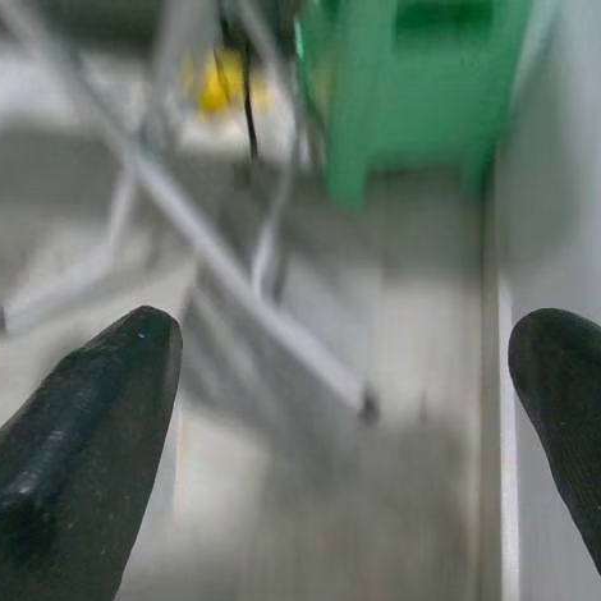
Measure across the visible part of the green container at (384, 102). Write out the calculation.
Physical size ~ 37.0 cm
Edge pixels: (307, 102), (512, 102)
Size in the image = 512 - 307 = 205 px
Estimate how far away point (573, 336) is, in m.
0.084
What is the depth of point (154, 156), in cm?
57.3
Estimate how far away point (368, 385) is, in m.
0.801
